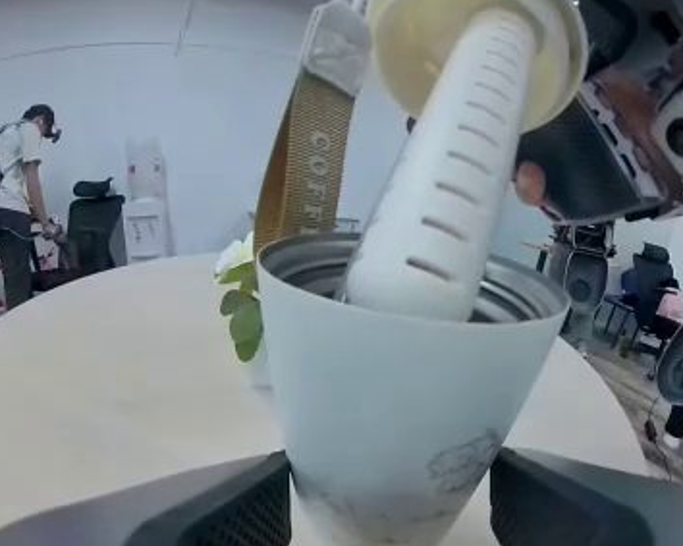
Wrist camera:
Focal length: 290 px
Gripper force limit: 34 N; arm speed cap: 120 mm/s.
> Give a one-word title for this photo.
Tumbler
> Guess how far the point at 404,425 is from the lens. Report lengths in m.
0.05 m
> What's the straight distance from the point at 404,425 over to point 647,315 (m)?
3.34 m
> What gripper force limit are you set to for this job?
34 N
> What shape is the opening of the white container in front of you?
Round
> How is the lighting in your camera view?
The room is brightly and fairly evenly lit.
